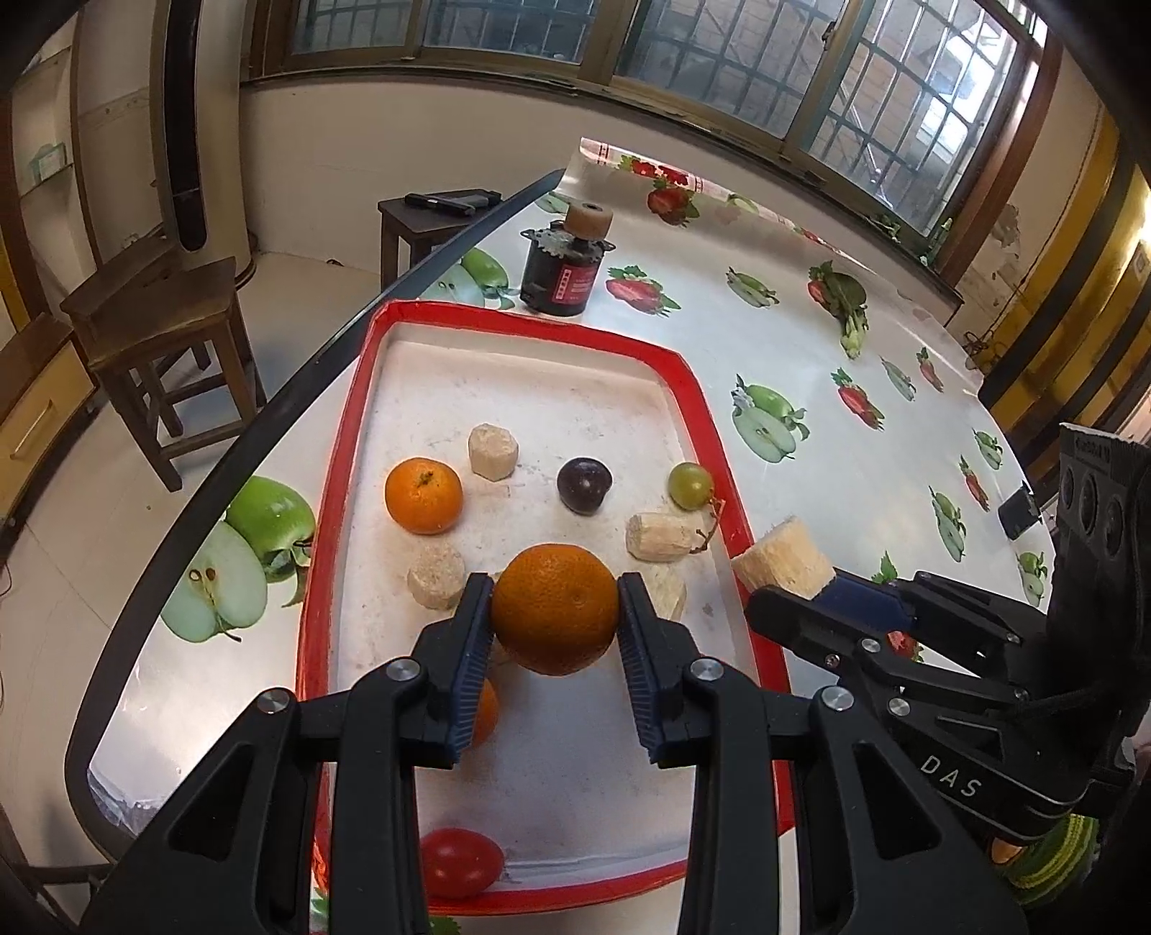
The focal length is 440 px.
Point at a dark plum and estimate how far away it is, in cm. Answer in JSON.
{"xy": [584, 486], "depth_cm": 21.6}
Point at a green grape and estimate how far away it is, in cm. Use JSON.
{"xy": [690, 486], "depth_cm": 23.8}
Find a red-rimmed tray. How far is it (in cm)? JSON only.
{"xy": [356, 461], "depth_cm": 20.7}
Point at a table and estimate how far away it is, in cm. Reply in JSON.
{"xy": [826, 461], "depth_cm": 32.0}
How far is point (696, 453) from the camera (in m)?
0.268
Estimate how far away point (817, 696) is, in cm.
6.6
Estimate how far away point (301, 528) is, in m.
0.184
